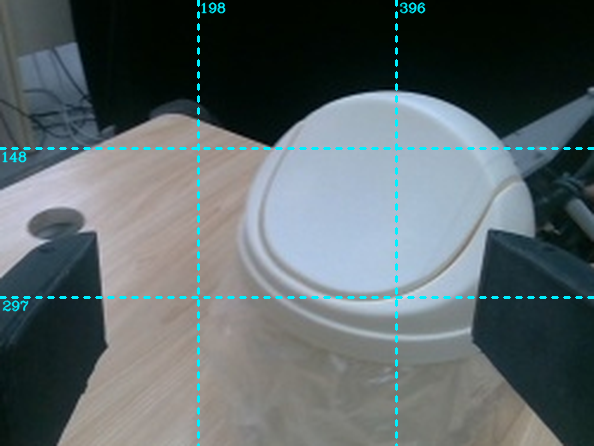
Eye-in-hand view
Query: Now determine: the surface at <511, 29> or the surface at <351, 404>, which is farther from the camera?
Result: the surface at <511, 29>
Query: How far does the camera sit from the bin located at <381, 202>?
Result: 0.215 m
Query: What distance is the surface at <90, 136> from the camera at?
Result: 1.699 m
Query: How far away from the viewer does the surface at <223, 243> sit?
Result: 0.446 m
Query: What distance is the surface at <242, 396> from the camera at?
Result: 0.256 m
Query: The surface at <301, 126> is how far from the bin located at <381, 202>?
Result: 0.059 m
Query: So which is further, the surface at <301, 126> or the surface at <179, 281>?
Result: the surface at <179, 281>
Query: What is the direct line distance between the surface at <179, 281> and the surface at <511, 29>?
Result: 0.761 m
